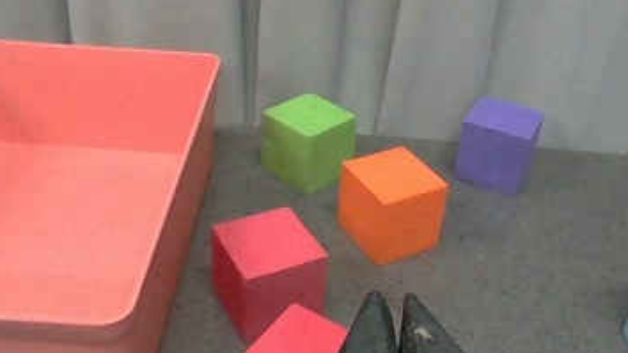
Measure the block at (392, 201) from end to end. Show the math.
True span ≈ 8.5 cm
Opposite edges: (376, 153), (410, 254)
Span in pixels = sqrt((410 - 376)^2 + (254 - 153)^2) = 107 px
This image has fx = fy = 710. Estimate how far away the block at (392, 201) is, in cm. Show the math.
Distance = focal length * true span / span in pixels = 710 * 8.5 / 107 = 56.4 cm
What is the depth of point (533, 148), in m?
0.622
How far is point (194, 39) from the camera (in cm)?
68.0
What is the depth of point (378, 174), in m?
0.551
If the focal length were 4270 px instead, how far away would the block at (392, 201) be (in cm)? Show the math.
Distance = focal length * true span / span in pixels = 4270 * 8.5 / 107 = 339.2 cm
